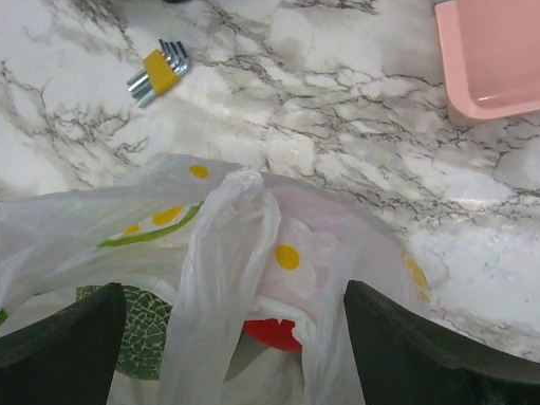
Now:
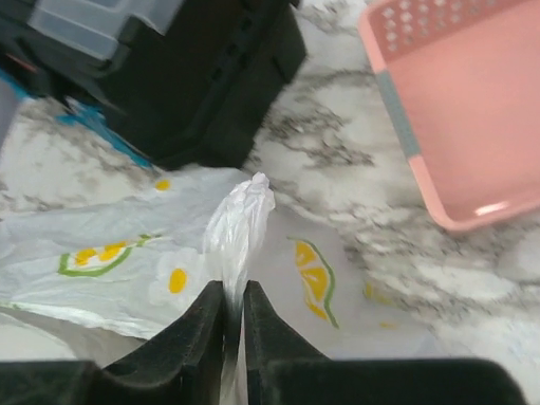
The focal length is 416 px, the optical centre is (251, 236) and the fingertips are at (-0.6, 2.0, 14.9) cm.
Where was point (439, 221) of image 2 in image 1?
[457, 106]
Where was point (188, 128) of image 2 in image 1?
out of view
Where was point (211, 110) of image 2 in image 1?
out of view
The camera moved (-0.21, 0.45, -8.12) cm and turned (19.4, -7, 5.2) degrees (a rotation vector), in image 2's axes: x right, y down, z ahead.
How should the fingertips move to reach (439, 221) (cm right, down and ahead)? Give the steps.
Same point in image 1: (457, 106)
Lens distortion: small
With the camera's turn undone = (457, 106) rotated by (-19.4, 7, -5.2) degrees = (504, 227)
Parallax in x = 504 - 439 = 65 px
Pixels from centre = 504 - 251 = 253 px
Depth = (focal length * move right - pixels from centre * move ahead) / parallax = (416 * (-0.21) - 253 * (-8.12)) / 65 = (-87.36 - (-2054.36)) / 65 = 1967 / 65 = 30.3 cm
Right of the camera = (x - centre x) * depth / focal length = (439 - 251) * 30.3 / 416 = 13.7 cm
Down from the camera = (y - centre y) * depth / focal length = (221 - 236) * 30.3 / 416 = -1.1 cm
From the fingertips = (right, down, depth) - fingertips = (13.7, -1.1, 30.3) - (-0.6, 2.0, 14.9) = (14.3, -3.1, 15.4) cm
Between the fingers? no
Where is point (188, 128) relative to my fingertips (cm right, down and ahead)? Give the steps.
Same point in image 1: out of view, so can't triangulate
Depth: about 35.2 cm
Right of the camera = (x - centre x) * depth / focal length = (188 - 251) * 35.2 / 416 = -5.3 cm
Down from the camera = (y - centre y) * depth / focal length = (128 - 236) * 35.2 / 416 = -9.1 cm
From the fingertips = (right, down, depth) - fingertips = (-5.3, -9.1, 35.2) - (-0.6, 2.0, 14.9) = (-4.7, -11.1, 20.3) cm
Between the fingers? no
